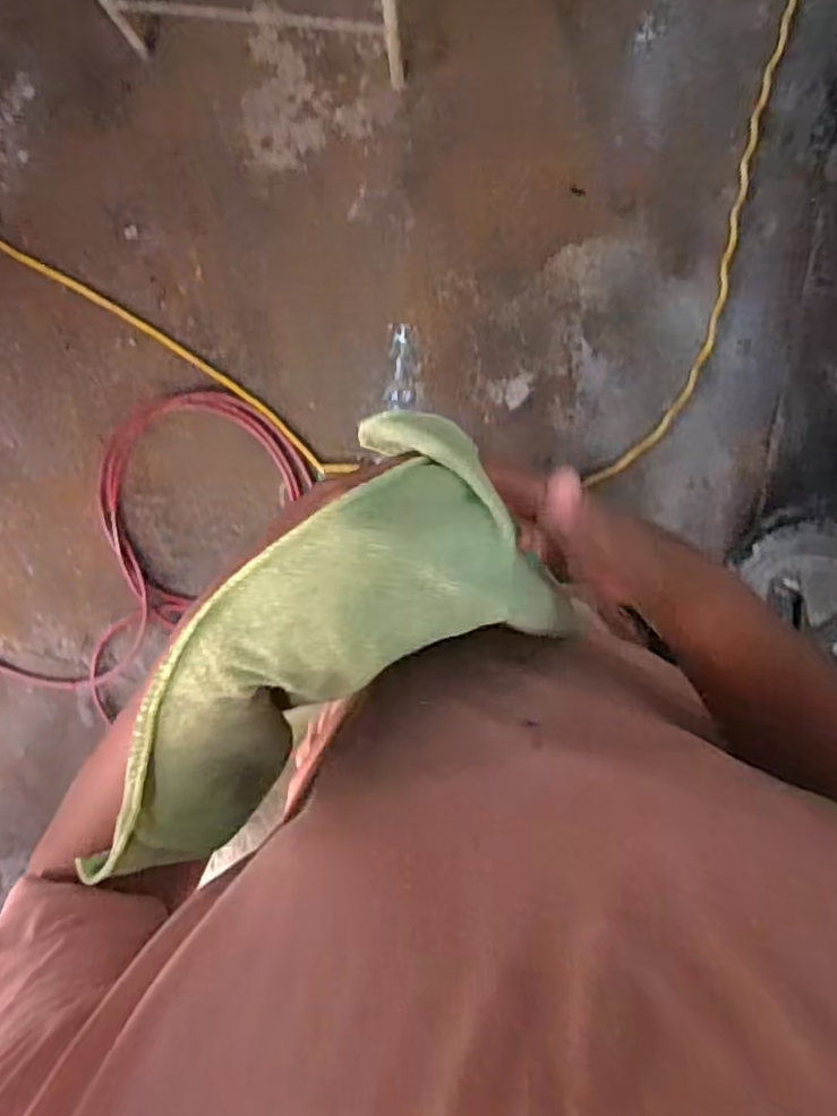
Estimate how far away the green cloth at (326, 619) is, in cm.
36.1
